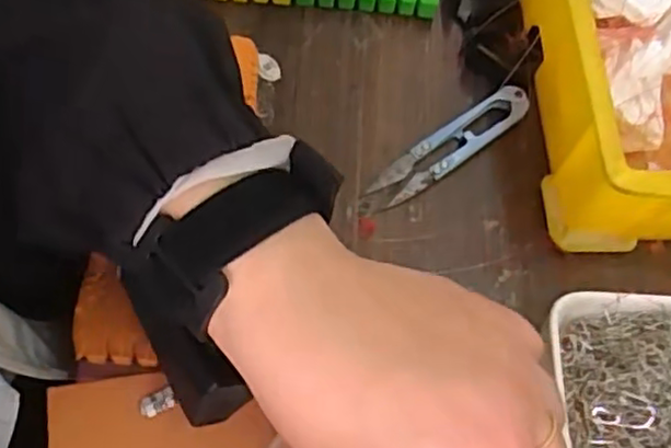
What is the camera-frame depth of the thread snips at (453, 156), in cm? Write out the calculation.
Edge pixels: (360, 211), (528, 95)
Actual size across the view ≈ 10.4 cm
Size in pixels = √((528 − 360)² + (211 − 95)²) = 204 px
Focal length ≈ 720 px
Depth = focal length × actual size / size in pixels = 720 × 10.4 / 204 = 36.7 cm
